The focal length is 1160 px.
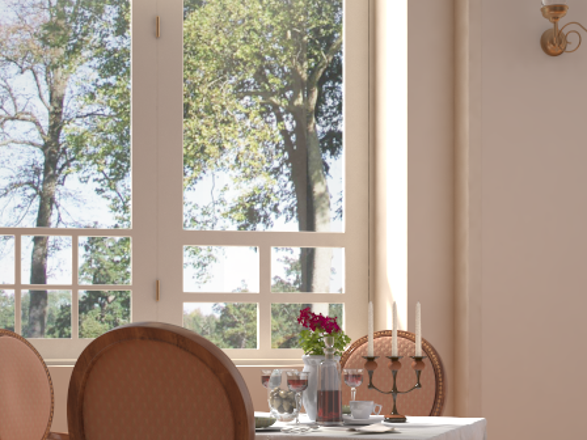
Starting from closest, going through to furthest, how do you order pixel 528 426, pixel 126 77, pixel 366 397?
pixel 366 397
pixel 528 426
pixel 126 77

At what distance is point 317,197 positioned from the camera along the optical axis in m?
4.57

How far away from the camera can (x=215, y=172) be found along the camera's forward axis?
4474 mm

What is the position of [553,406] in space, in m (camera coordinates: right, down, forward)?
(0.92, 0.66, 4.19)

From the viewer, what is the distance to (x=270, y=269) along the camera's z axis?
4479mm

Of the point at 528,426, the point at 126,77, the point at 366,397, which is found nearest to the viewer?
the point at 366,397

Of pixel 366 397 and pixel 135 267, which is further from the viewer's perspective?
pixel 135 267

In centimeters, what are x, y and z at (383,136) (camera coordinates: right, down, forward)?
(34, -31, 455)

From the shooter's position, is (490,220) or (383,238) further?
(383,238)

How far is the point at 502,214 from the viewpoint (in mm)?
4203

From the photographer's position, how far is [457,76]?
434 cm

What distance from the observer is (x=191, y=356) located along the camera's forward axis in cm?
215

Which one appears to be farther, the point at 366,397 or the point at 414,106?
the point at 414,106

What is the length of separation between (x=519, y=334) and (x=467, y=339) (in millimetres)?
183

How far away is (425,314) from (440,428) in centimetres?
140

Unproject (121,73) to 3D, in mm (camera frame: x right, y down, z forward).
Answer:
(-651, -549, 4415)

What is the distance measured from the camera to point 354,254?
457cm

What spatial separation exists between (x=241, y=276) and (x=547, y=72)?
1.32 metres

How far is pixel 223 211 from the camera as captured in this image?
4465 mm

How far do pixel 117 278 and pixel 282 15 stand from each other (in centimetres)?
121

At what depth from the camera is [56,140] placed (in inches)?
170

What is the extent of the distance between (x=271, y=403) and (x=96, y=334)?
4.86 ft

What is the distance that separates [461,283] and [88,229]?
138cm
